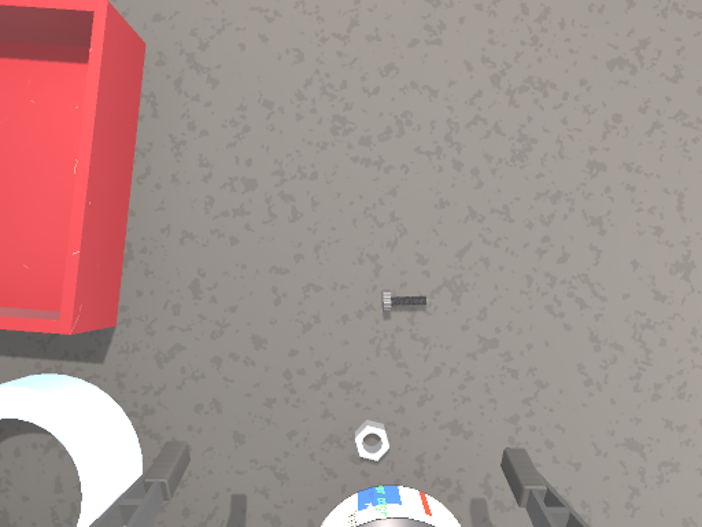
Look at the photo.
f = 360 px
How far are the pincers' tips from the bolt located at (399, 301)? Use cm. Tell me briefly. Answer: It measures 8.9 centimeters.
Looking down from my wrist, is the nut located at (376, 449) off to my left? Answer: no
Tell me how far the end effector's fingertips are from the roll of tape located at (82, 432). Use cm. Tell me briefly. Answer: roughly 13.9 centimeters
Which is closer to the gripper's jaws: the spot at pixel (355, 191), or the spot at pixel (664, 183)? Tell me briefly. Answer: It would be the spot at pixel (355, 191).
